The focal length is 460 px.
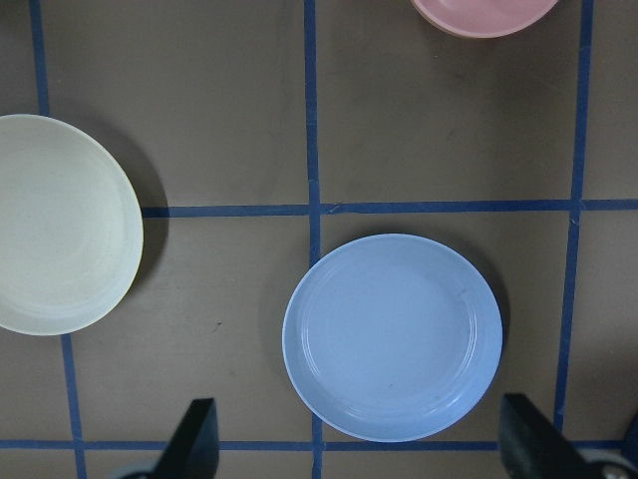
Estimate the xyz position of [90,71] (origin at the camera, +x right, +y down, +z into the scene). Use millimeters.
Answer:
(-212, -149, 415)

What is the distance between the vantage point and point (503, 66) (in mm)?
403

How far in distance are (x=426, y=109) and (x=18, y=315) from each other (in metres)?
0.427

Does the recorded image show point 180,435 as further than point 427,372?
No

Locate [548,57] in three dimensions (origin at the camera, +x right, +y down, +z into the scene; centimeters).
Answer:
(19.5, -15.6, 40.1)

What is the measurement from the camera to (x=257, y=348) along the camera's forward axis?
0.453 metres

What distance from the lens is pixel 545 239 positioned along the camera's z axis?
42.6 centimetres

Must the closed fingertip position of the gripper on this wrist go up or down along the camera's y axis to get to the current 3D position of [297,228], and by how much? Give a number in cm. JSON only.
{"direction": "up", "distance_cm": 6.8}

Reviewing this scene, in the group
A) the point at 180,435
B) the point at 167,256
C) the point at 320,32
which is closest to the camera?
the point at 180,435

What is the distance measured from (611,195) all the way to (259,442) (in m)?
0.414

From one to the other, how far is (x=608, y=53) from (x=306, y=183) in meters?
0.287

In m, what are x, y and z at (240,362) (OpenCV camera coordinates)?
(-0.083, 0.125, 0.456)

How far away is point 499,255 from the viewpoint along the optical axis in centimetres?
43.1

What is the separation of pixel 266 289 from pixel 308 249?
0.185ft

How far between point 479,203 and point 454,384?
0.176 m

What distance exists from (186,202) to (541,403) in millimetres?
395

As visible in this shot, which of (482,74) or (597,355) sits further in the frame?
(597,355)

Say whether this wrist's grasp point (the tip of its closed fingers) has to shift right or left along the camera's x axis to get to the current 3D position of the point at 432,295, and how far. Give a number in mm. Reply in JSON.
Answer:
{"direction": "right", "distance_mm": 91}

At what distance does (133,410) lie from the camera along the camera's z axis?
0.467 meters

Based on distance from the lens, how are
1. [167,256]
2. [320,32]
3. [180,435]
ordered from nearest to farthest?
[180,435]
[320,32]
[167,256]

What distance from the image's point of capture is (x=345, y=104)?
1.355ft

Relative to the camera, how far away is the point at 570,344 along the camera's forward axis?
0.442 m

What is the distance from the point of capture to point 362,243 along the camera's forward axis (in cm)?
41.9

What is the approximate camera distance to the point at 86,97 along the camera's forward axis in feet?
1.373

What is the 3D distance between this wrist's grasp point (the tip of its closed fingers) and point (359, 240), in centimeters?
25.8

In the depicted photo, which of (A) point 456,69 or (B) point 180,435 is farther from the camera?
(A) point 456,69

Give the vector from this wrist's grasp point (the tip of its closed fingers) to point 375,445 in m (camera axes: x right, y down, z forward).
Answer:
(0.040, 0.152, 0.307)
